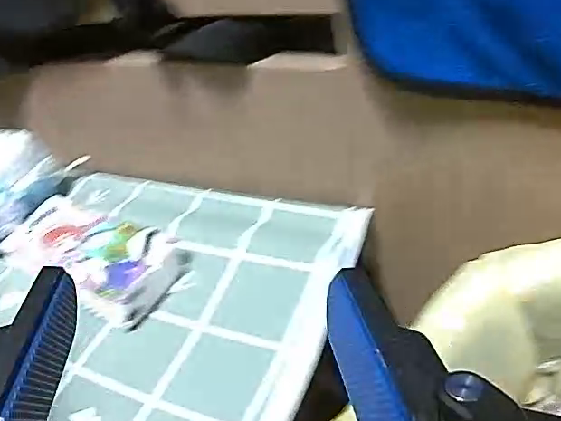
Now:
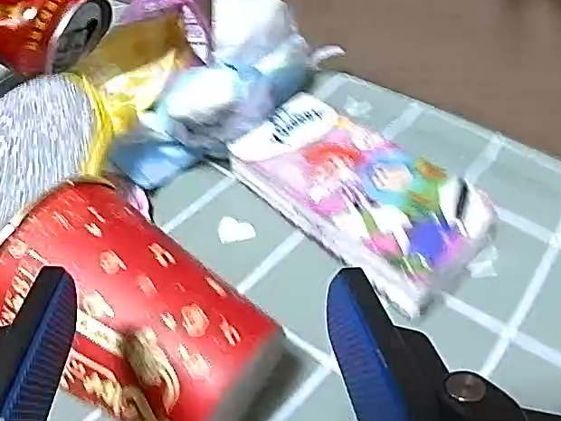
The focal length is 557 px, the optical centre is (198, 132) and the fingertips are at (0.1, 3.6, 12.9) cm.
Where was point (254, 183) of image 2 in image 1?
[20, 265]
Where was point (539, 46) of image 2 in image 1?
[207, 118]
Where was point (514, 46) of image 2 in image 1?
[191, 123]
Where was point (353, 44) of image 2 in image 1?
[95, 150]
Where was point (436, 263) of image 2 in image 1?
[123, 290]
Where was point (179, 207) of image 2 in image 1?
out of view
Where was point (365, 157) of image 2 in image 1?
[83, 230]
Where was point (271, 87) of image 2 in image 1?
[26, 196]
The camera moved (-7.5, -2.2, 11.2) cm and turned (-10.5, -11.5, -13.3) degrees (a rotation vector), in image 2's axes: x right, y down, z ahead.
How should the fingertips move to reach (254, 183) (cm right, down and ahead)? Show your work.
In image 1: (20, 265)
Lens distortion: too large to triangulate
Depth by eye ≈ 24.5 cm
Right of the camera = (x − centre x) × depth ÷ focal length = (254 − 198) × 24.5 ÷ 557 = 2.5 cm
Down from the camera = (y − centre y) × depth ÷ focal length = (183 − 132) × 24.5 ÷ 557 = 2.2 cm
From the fingertips = (right, down, depth) − fingertips = (2.5, 2.2, 24.5) − (0.1, 3.6, 12.9) = (2.4, -1.4, 11.6) cm
If I closed now, would that point be between the fingertips? no
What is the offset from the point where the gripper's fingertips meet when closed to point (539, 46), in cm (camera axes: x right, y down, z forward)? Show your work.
In image 1: (207, 118)
Lens distortion: too large to triangulate
Depth by eye ≈ 21.8 cm
Right of the camera ≈ 15.6 cm
Down from the camera ≈ -3.9 cm
From the fingertips = (right, down, depth) − fingertips = (15.6, -3.9, 21.8) − (0.1, 3.6, 12.9) = (15.5, -7.5, 8.9) cm
If I closed now, would that point be between the fingertips? no
